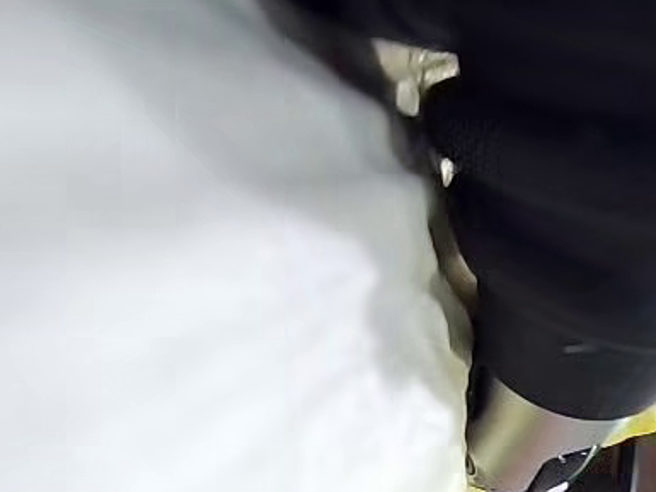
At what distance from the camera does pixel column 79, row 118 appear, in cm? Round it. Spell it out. nine centimetres
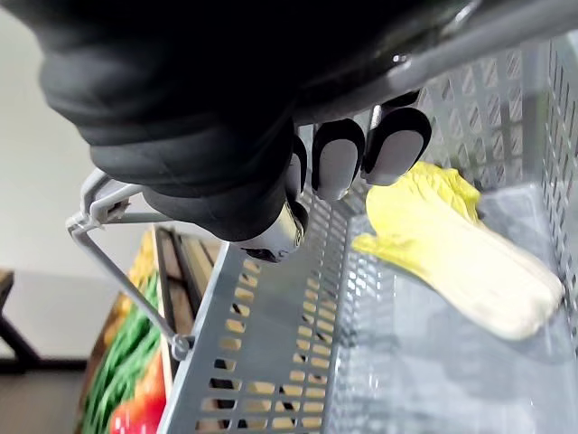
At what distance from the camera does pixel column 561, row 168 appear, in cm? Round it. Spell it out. nineteen centimetres
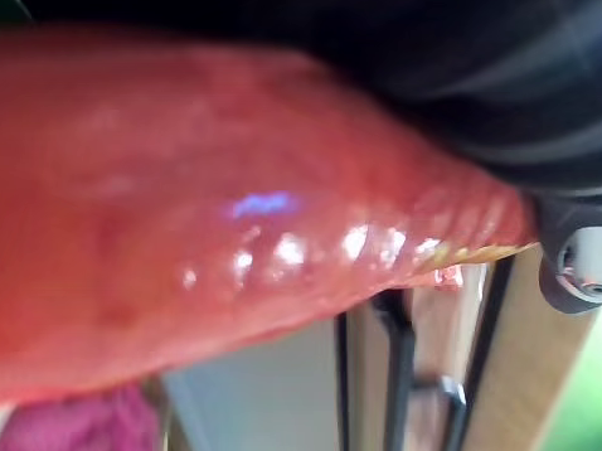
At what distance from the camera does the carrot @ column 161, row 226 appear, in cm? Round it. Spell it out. five centimetres
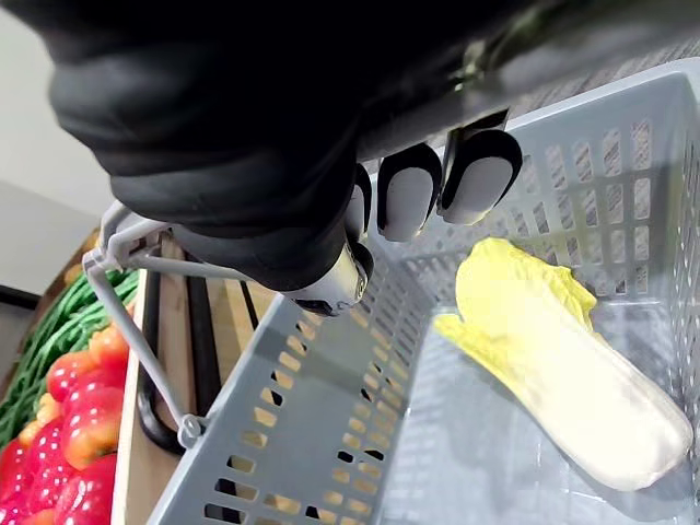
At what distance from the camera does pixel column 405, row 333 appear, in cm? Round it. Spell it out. thirty-six centimetres
